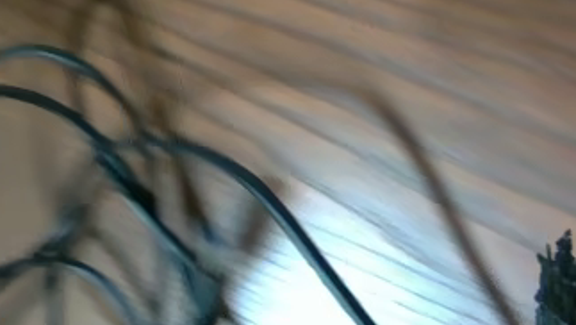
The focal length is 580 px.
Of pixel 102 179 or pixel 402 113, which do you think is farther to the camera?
pixel 102 179

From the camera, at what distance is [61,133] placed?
0.248m

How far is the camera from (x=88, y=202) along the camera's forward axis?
0.248 meters

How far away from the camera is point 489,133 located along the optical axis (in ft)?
0.588

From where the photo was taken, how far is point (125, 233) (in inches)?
9.55

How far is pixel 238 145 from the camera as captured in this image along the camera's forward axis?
8.42 inches

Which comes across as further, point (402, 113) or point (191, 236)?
point (191, 236)

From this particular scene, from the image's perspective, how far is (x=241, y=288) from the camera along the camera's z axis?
224 mm

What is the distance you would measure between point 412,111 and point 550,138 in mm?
39

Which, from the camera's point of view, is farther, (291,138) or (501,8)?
(291,138)

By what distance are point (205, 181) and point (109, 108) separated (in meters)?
0.054

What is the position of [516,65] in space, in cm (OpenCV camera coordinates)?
(6.5, -2.8, 17.3)

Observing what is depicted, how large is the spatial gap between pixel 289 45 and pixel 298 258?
0.076 metres

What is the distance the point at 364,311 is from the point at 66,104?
14.9cm

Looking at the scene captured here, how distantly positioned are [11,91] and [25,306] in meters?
0.105

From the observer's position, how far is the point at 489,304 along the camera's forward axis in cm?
18.9

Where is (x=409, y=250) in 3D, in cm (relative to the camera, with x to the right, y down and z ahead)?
(3.9, 2.8, 19.6)

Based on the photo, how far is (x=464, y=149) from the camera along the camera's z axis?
0.183m

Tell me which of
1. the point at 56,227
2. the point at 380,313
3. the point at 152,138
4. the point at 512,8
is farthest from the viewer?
the point at 56,227

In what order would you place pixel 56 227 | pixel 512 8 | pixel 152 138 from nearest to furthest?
pixel 512 8 → pixel 152 138 → pixel 56 227

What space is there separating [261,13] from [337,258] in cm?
8.9

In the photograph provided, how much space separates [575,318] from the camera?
8.7 cm

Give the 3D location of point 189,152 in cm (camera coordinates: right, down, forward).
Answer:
(-3.8, -0.4, 22.3)
